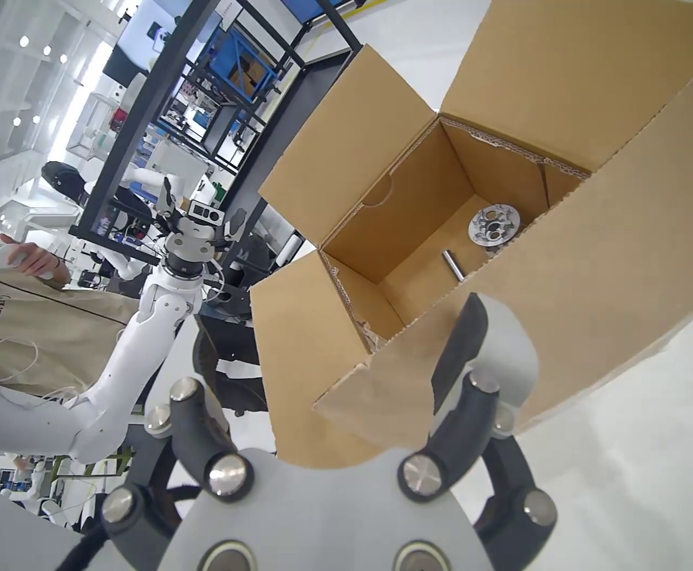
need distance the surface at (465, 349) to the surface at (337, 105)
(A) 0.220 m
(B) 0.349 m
B
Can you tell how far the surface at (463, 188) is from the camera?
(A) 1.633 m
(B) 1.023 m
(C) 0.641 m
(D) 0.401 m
D
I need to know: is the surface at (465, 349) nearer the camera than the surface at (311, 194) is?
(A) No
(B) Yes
B
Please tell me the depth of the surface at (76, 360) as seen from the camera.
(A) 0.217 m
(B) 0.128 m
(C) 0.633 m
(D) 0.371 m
C
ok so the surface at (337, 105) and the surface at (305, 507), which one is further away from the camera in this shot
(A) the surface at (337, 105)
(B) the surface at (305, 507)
A
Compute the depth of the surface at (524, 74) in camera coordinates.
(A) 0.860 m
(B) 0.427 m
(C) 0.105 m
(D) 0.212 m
D
